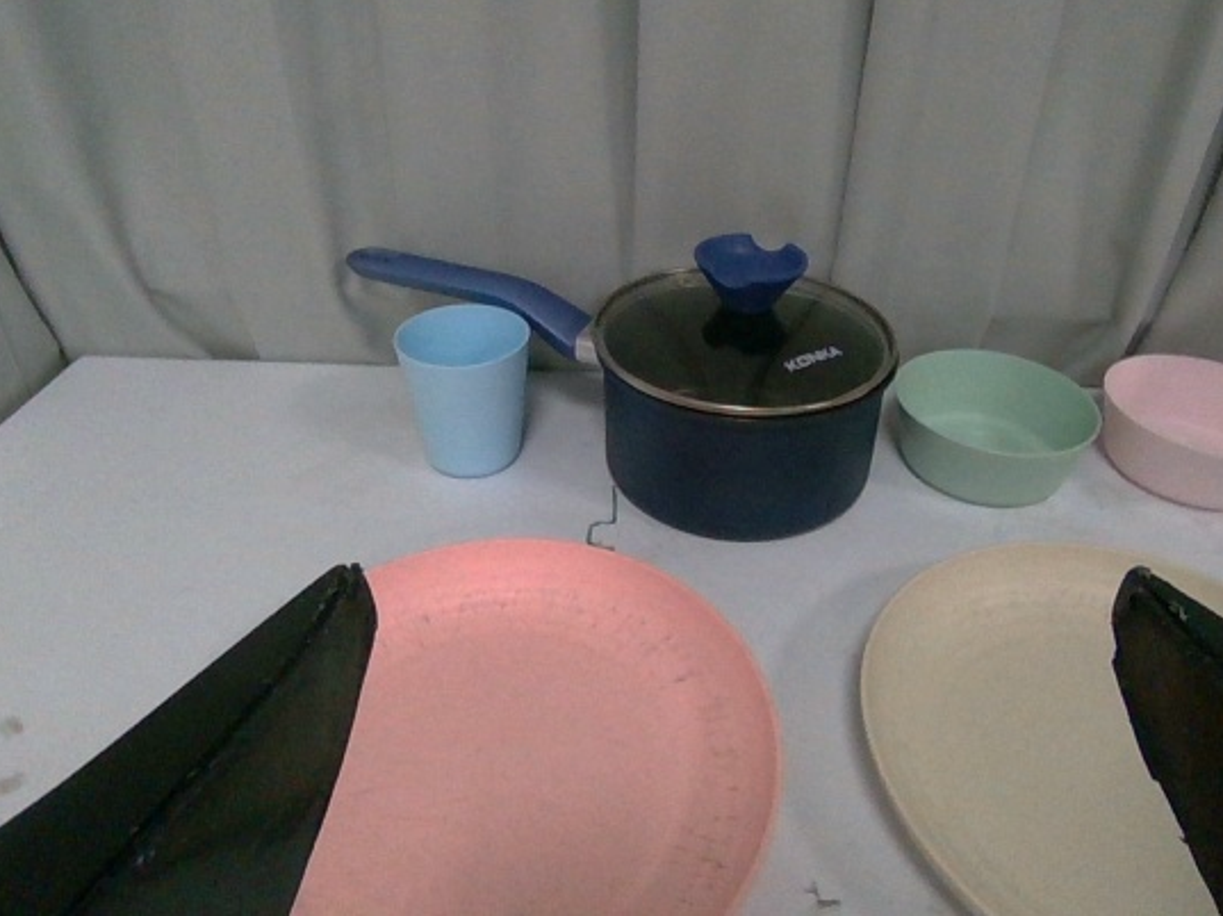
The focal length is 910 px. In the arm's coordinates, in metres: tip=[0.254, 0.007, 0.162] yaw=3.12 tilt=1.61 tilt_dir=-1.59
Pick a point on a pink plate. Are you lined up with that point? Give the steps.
Pink plate: at (554, 737)
Going straight down, the gripper lands: below the image
Error right in the image ≈ -0.036 m
Error up in the image ≈ 0.188 m
Image right, in the arm's axes = (cos(yaw), sin(yaw)) = (cos(3.12), sin(3.12)) = (-1.000, 0.022)
Image up, in the arm's axes = (-sin(yaw), cos(yaw)) = (-0.022, -1.000)
Move = error right × image right + error up × image up = -0.036 × (-1.000, 0.022) + 0.188 × (-0.022, -1.000) = (0.032, -0.189) m
Target = tip + move = (0.254, 0.007) + (0.032, -0.189) = (0.286, -0.182) m
Distance to move = √(0.032² + (-0.189)²) = 0.192 m
Lined up (within 0.02 m)? 0.192 ≥ 0.02, so no
